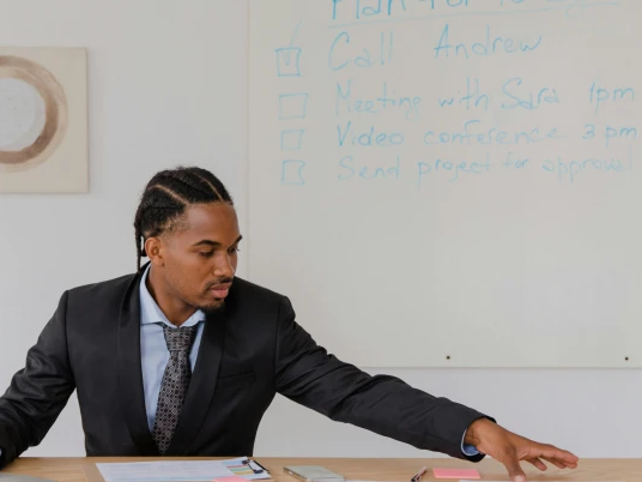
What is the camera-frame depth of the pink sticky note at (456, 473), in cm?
152.3
